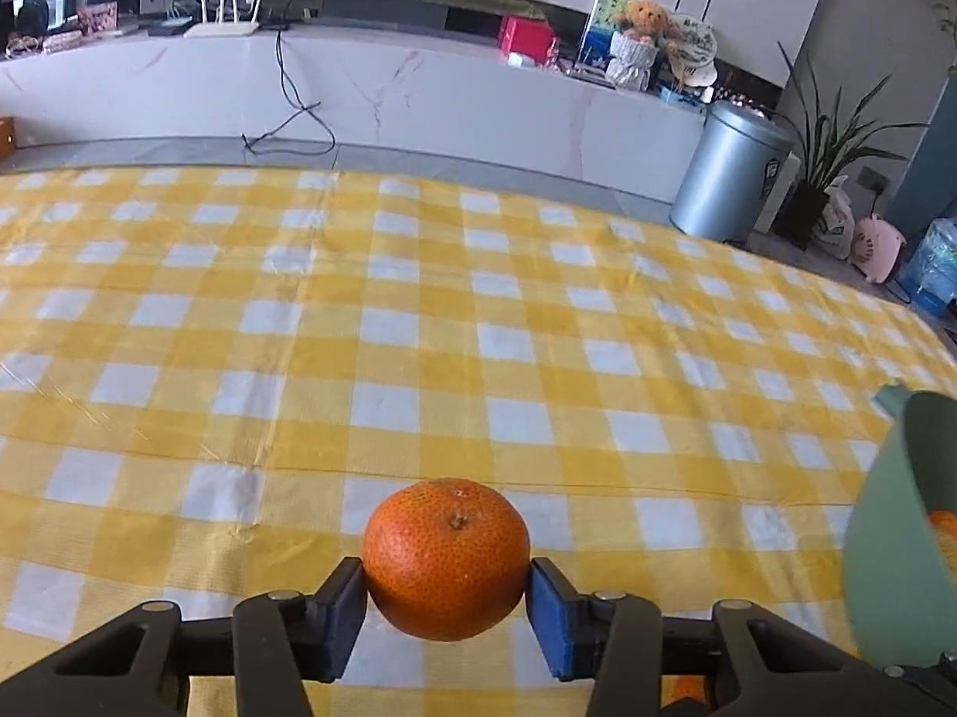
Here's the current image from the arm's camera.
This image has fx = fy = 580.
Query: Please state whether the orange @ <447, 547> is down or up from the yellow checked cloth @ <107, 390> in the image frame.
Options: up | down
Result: down
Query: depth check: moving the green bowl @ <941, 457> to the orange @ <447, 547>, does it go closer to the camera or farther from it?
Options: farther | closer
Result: closer
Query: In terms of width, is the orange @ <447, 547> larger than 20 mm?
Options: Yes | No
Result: Yes
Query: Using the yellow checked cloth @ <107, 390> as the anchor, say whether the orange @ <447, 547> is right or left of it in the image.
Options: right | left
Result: right
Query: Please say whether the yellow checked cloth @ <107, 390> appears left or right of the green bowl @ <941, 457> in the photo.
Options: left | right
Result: left
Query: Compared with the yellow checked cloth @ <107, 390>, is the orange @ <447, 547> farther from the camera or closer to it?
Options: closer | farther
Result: closer
